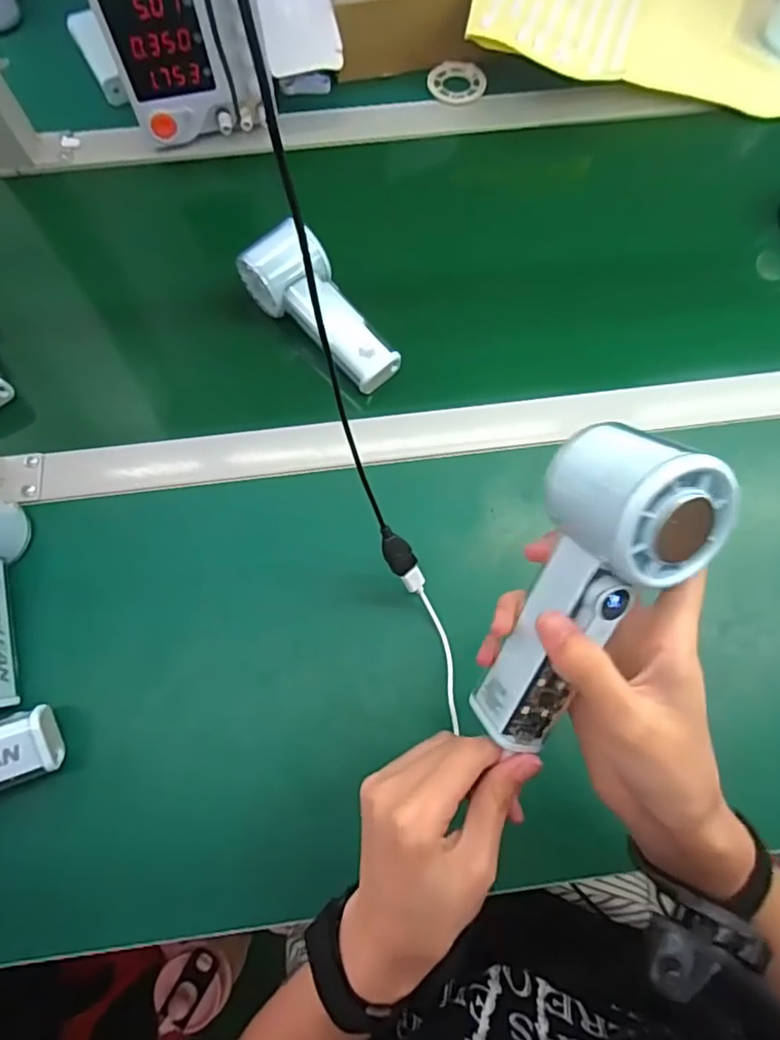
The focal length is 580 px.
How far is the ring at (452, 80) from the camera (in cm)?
59.0
